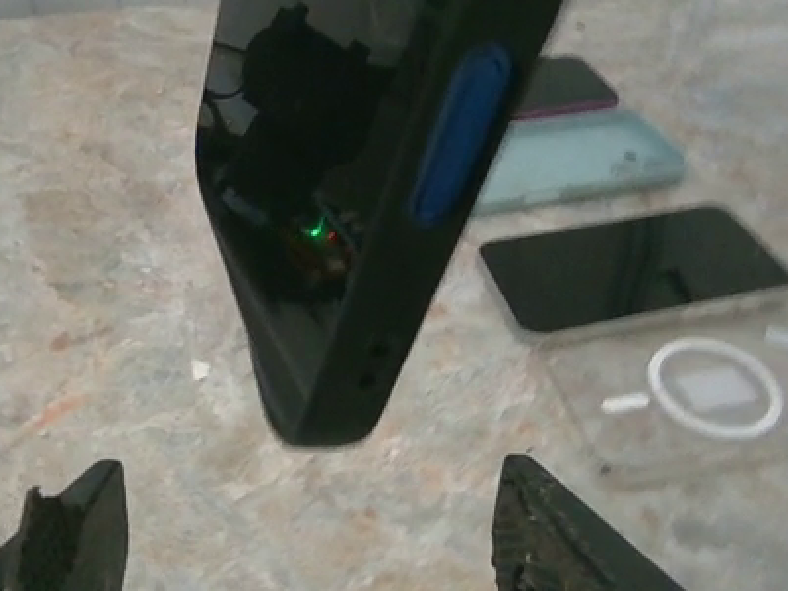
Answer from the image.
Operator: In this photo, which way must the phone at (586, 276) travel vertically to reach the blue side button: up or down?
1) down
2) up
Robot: 2
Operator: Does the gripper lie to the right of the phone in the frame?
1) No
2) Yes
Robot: 1
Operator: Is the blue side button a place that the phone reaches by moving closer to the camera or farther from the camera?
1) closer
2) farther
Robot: 1
